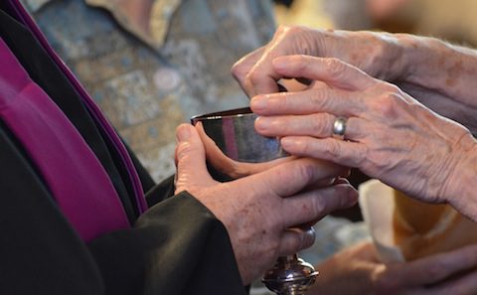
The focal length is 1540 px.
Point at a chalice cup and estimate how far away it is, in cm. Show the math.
Position in the image: (250, 153)
Edge pixels: (223, 111), (300, 294)
Apparent size = √((300 − 223)² + (294 − 111)²) = 199 px
Real size ≈ 14.5 cm
Depth = focal length × real size ÷ apparent size = 1540 × 14.5 ÷ 199 = 112.2 cm
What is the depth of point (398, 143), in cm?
114.9
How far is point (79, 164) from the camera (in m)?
1.085
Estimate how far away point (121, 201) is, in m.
1.127
